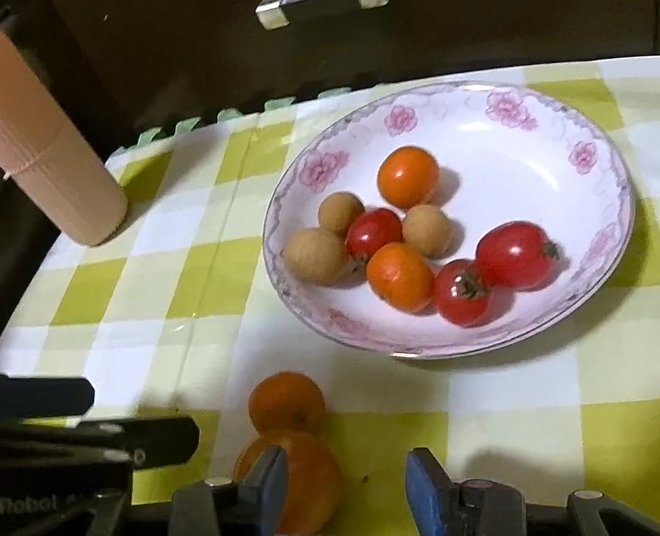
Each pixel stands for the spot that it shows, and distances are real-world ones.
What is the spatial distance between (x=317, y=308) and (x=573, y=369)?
0.12m

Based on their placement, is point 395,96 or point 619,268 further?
point 395,96

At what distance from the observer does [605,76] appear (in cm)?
28.9

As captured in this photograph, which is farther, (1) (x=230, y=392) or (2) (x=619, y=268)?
(1) (x=230, y=392)

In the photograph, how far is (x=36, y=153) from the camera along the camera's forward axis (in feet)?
0.96

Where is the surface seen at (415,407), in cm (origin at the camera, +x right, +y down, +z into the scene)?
(3.7, 6.0, 21.0)

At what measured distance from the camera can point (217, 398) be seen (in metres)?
0.25

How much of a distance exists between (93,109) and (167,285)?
0.821 ft

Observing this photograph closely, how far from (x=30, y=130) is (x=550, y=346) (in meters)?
0.33

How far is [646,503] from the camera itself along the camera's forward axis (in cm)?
14.9

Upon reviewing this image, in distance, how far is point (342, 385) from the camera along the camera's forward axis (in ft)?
0.75

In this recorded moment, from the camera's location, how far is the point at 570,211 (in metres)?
0.23

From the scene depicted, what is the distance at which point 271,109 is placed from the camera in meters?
0.39

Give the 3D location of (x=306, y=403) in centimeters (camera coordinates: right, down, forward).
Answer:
(-1.0, 5.6, 20.6)

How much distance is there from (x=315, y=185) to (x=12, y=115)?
0.20 metres

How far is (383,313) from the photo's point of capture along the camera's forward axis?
0.23 metres

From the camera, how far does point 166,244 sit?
33.7 centimetres

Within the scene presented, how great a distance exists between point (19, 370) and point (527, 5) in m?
0.43

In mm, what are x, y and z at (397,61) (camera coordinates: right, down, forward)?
(48, -154, 351)

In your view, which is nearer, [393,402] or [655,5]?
[393,402]

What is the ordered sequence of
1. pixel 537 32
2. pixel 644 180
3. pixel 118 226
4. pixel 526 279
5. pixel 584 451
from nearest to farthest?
1. pixel 584 451
2. pixel 526 279
3. pixel 644 180
4. pixel 537 32
5. pixel 118 226

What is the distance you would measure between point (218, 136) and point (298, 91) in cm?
7.3

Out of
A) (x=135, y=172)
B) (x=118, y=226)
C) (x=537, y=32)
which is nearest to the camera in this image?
(x=537, y=32)
